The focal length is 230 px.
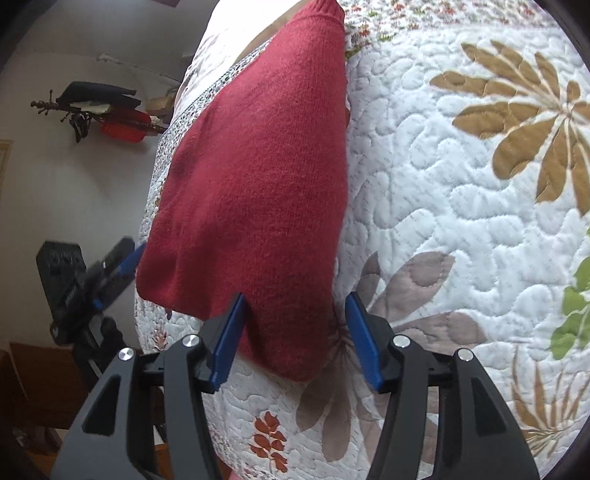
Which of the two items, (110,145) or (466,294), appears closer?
(466,294)

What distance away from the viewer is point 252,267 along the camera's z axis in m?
0.126

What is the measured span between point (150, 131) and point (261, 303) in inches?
86.06

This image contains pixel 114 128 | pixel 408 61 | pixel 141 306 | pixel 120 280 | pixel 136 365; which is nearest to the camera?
pixel 136 365

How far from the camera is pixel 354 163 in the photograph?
0.170 meters

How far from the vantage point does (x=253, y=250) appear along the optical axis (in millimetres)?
126

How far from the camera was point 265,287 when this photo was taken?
0.392 feet

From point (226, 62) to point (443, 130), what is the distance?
0.491m

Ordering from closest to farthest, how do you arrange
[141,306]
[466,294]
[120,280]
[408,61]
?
[466,294] < [408,61] < [120,280] < [141,306]

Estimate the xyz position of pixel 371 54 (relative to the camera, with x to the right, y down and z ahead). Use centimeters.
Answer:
(7.7, -18.6, 16.4)

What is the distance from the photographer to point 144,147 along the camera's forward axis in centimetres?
170.5

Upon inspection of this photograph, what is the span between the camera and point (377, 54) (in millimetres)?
159

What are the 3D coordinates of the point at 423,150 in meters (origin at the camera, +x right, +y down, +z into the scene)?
(0.087, -0.061, 0.128)

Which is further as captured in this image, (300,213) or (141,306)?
(141,306)

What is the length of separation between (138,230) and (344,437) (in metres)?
2.198

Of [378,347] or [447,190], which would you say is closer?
[378,347]

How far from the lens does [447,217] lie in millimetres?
114

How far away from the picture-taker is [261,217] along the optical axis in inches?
4.94

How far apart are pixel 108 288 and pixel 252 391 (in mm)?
212

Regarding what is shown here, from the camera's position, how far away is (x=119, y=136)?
4.592 ft

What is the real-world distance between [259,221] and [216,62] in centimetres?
59.9

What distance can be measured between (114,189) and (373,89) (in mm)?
2202

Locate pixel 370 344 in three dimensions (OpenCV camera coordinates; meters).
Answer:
(0.029, 0.040, 0.079)
